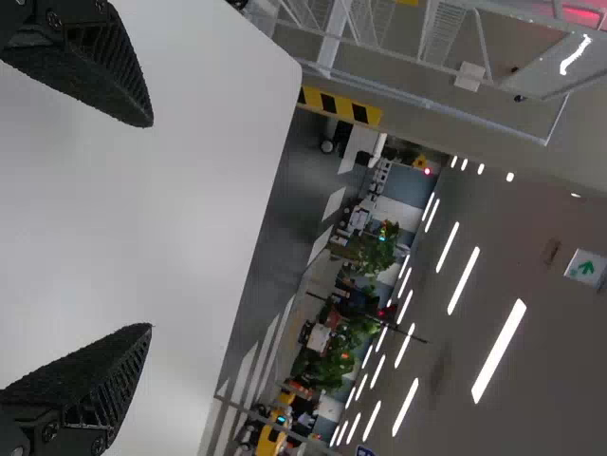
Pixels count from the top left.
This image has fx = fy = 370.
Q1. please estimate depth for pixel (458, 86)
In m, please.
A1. roughly 1.90 metres

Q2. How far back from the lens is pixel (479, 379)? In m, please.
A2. roughly 4.24 metres

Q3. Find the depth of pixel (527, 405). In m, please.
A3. roughly 3.19 metres

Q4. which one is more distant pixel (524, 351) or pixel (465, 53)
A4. pixel (524, 351)

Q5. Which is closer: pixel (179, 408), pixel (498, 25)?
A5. pixel (179, 408)

